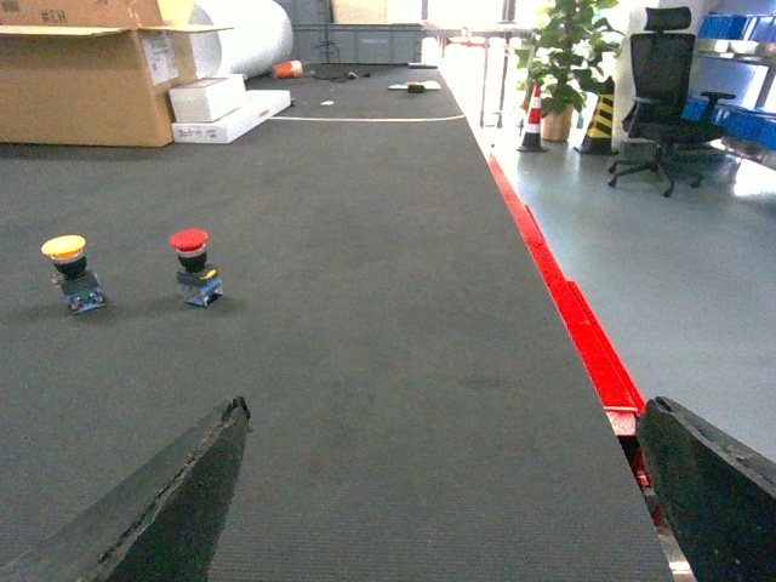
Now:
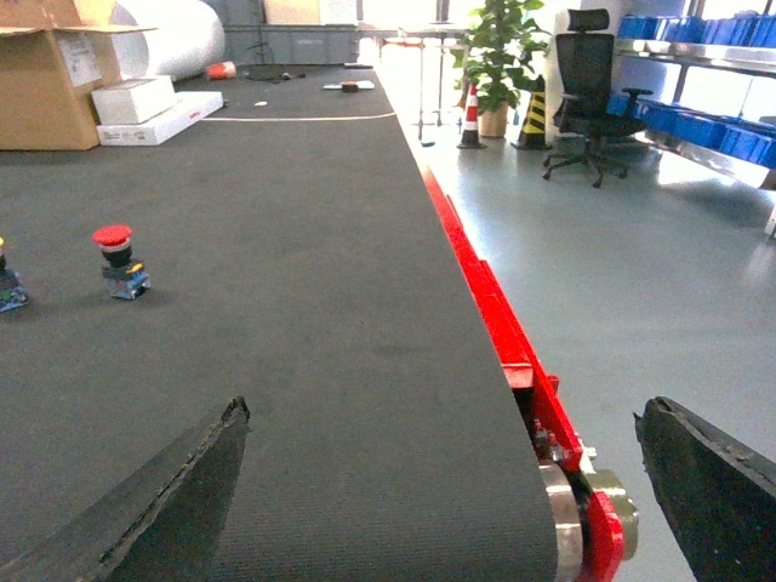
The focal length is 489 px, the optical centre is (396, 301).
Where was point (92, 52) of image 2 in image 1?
[172, 51]
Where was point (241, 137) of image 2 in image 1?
[310, 137]
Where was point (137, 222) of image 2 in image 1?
[210, 223]
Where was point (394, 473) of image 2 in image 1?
[490, 532]
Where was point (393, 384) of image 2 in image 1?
[482, 423]
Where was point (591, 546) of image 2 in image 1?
out of view
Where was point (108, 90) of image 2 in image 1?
[184, 88]
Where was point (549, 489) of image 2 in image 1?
[674, 569]
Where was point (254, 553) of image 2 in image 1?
out of view
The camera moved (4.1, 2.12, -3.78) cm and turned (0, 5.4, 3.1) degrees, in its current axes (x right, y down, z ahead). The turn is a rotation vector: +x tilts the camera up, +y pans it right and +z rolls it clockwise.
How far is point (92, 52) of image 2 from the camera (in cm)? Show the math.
Match in image 1: (172, 51)
Lens distortion: small
Without the rotation = (172, 51) rotated by (0, -5.4, -3.1) degrees = (99, 53)
Disparity in x = 99 - 92 = 7 px, too small to triangulate
Depth ≈ 114.3 cm
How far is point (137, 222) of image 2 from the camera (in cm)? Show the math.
Match in image 1: (210, 223)
Lens distortion: small
Without the rotation = (210, 223) rotated by (0, -5.4, -3.1) degrees = (151, 232)
Disparity in x = 151 - 137 = 14 px
Pixels from centre = 151 - 396 = -245 px
Depth = (focal length × move right - pixels from centre × move ahead) / disparity = (489 × 4.1 - (-245) × (-3.78)) / 14 = (2004.9 - 926.1) / 14 = 1078.8 / 14 = 77.1 cm
